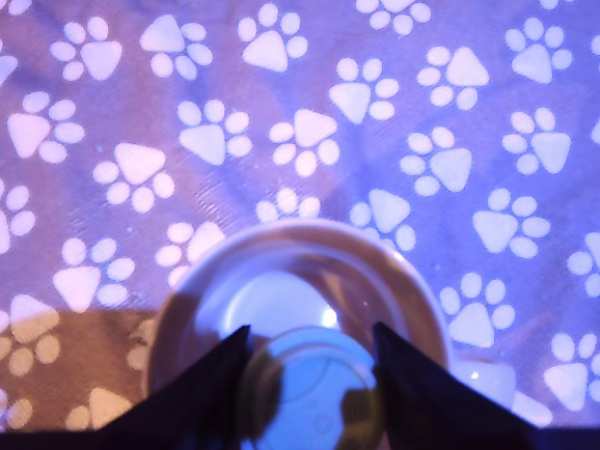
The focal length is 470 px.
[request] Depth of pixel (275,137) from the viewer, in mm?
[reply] 213 mm
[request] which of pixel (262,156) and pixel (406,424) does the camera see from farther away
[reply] Pixel (262,156)
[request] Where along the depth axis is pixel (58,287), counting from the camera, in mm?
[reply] 196 mm
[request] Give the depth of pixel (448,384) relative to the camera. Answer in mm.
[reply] 91 mm
